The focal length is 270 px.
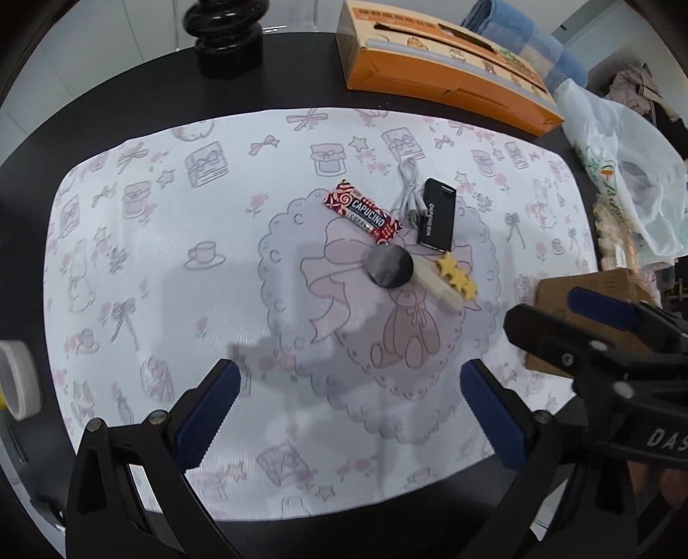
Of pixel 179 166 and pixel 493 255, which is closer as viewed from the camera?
pixel 179 166

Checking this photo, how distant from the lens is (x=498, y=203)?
250 mm

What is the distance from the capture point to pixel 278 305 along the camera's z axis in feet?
0.626

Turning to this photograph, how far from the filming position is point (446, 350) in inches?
8.53

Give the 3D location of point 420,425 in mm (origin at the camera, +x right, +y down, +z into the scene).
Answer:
(63, 125, 204)

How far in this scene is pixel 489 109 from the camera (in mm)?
255

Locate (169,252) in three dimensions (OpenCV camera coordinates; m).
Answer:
(-0.145, -0.026, 0.176)

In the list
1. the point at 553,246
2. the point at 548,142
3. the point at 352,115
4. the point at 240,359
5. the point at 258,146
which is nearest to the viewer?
the point at 240,359

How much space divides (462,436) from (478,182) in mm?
264

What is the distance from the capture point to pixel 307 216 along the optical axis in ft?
0.667

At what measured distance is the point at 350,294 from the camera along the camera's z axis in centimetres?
20.4

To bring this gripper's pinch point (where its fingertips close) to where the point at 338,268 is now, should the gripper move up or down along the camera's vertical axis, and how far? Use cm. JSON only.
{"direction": "up", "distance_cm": 4.7}

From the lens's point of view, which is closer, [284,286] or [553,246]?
[284,286]

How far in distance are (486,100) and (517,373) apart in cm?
32.5

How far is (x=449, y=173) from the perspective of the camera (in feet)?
0.786

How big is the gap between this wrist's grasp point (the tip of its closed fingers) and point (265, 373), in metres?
0.088

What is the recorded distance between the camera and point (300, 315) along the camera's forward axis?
19.4cm

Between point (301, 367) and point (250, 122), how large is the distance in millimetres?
221

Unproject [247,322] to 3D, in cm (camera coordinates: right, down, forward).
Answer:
(-7.6, 2.8, 18.5)

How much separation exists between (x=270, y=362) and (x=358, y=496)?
0.152 meters

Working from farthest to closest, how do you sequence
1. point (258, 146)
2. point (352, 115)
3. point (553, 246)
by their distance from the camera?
1. point (553, 246)
2. point (352, 115)
3. point (258, 146)

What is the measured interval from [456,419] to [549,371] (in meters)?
0.107

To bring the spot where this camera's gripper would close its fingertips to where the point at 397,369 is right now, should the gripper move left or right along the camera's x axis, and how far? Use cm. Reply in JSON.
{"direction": "right", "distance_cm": 3.9}

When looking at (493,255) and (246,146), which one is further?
(493,255)

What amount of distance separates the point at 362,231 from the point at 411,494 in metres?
0.255

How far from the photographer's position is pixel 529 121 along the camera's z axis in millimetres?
266

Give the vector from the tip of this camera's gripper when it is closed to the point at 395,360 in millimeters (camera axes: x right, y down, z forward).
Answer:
(37, 27, 75)
